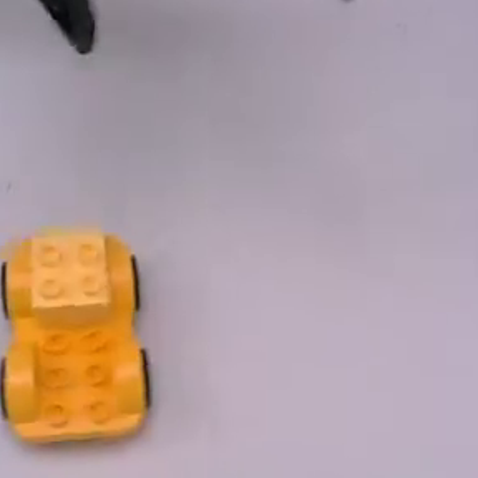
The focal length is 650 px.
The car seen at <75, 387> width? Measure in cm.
5.3 centimetres
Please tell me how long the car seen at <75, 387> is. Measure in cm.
8.9 centimetres
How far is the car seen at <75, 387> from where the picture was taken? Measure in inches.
10.5 inches
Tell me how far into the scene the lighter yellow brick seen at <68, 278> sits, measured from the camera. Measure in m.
0.271 metres
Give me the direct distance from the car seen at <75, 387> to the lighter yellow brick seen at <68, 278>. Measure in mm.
45 millimetres
